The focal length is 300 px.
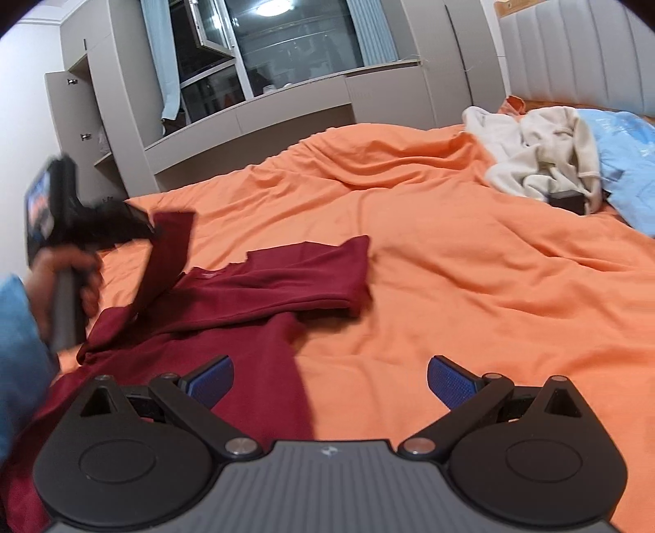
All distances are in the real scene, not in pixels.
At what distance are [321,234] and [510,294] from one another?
0.373 metres

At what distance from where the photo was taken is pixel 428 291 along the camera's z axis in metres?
0.363

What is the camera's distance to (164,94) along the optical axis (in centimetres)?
179.4

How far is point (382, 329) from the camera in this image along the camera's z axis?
31.8 centimetres

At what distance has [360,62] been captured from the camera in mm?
2164

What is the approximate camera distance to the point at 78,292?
0.801 feet

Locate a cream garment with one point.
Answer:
(544, 160)

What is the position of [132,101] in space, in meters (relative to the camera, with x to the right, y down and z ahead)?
(-1.408, -1.301, 1.503)

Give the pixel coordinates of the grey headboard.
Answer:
(573,53)

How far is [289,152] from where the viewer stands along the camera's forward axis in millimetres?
953

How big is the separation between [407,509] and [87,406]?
0.084 meters

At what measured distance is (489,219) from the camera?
1.215 ft

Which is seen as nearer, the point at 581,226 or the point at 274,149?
the point at 581,226

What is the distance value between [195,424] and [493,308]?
0.300 metres

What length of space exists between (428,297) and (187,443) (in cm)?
33.5

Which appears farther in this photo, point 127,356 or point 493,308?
point 127,356

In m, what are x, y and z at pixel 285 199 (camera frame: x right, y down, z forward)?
(-0.133, -0.252, 0.864)

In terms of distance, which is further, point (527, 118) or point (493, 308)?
point (527, 118)

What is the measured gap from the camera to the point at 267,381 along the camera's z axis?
23.4 cm

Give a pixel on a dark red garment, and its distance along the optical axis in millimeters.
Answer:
(262, 287), 424 millimeters

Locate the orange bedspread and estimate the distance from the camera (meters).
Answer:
(450, 254), 0.373 meters
